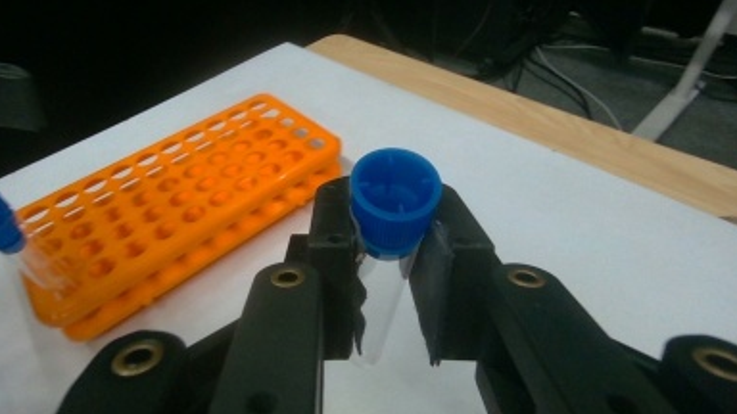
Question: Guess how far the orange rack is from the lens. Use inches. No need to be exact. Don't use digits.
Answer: Twelve inches

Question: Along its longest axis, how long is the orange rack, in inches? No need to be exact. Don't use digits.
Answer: Nine inches

